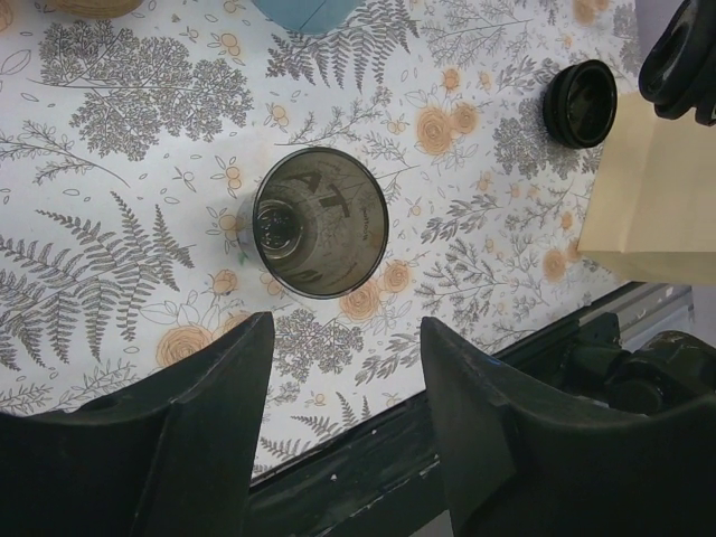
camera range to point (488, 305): 457 millimeters.
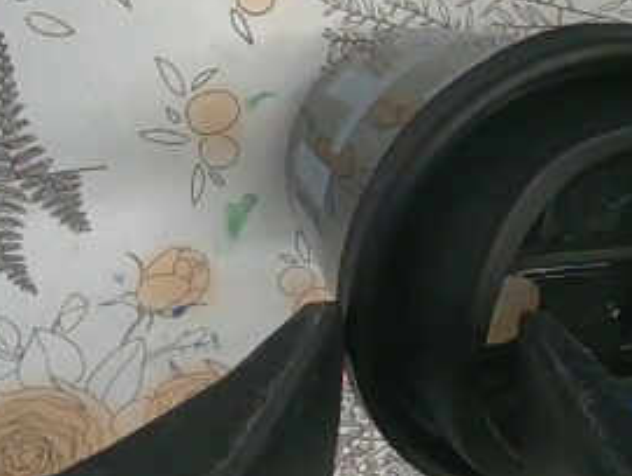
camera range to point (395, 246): 141 millimeters.
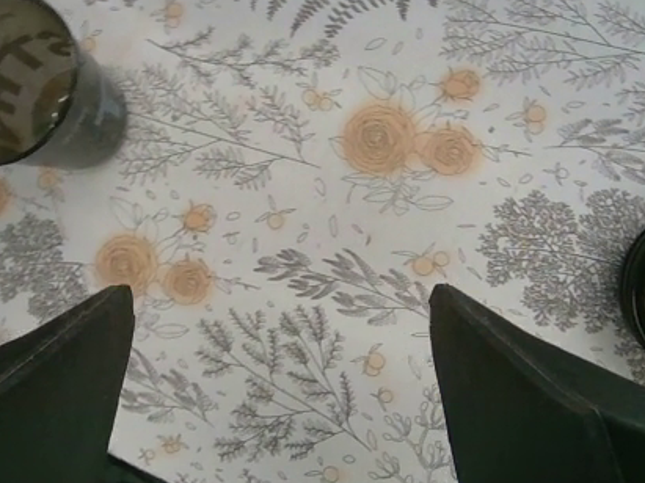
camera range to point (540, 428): 88 millimeters.
